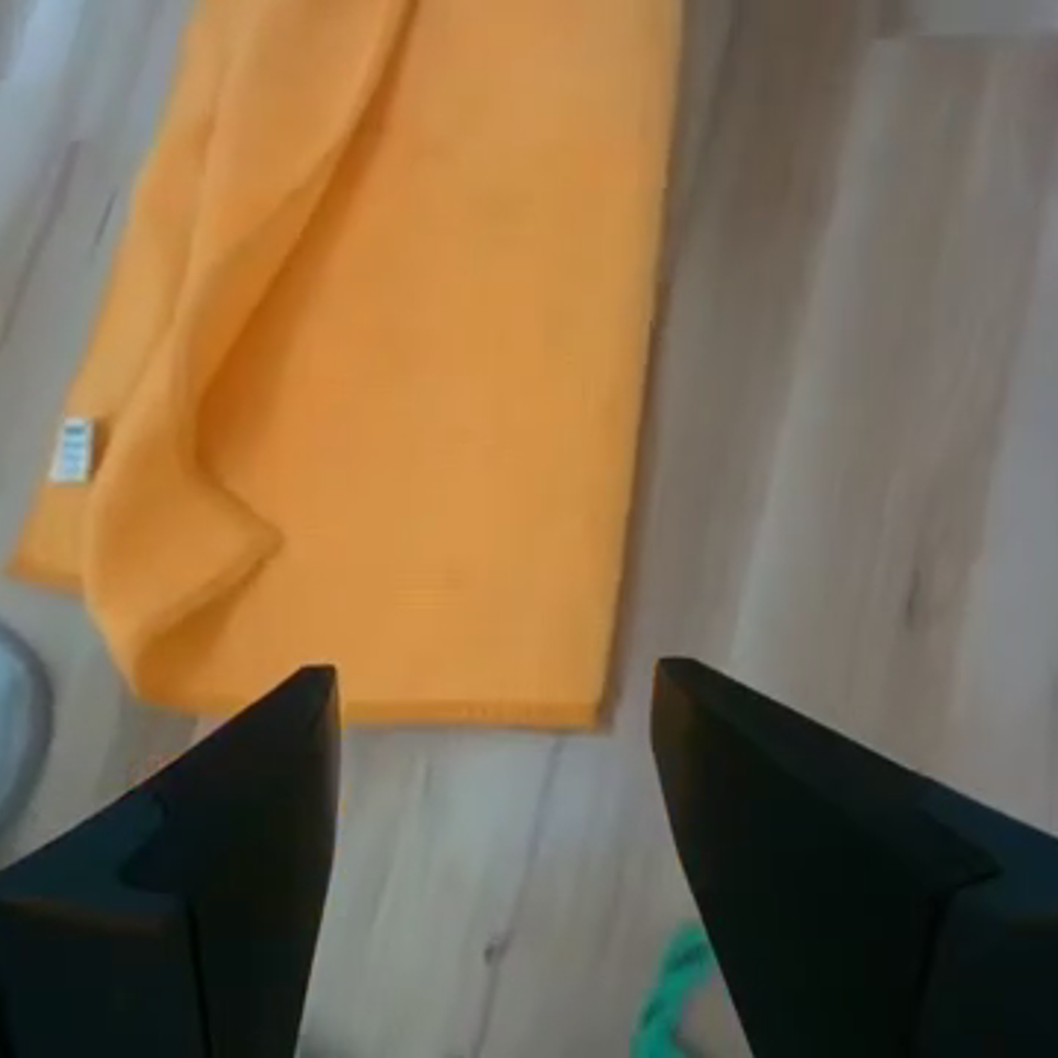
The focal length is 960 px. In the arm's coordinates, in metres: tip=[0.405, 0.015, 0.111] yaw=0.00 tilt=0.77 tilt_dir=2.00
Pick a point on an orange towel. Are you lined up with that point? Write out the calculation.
Orange towel: at (357, 392)
Spot straight below the gripper: (648, 786)
Offset right in the picture ≈ -0.070 m
Offset up in the picture ≈ 0.109 m
Picture right, in the arm's axes = (cos(yaw), sin(yaw)) = (cos(0.00), sin(0.00)) = (1.000, 0.000)
Picture up, in the arm's axes = (-sin(yaw), cos(yaw)) = (0.000, 1.000)
Move = offset right × picture right + offset up × picture up = -0.070 × (1.000, 0.000) + 0.109 × (0.000, 1.000) = (-0.070, 0.109) m
Goal = tip + move = (0.405, 0.015) + (-0.070, 0.109) = (0.335, 0.124) m
Distance to move = √((-0.070)² + 0.109²) = 0.130 m
Lined up (within 0.02 m)? 0.130 ≥ 0.02, so no
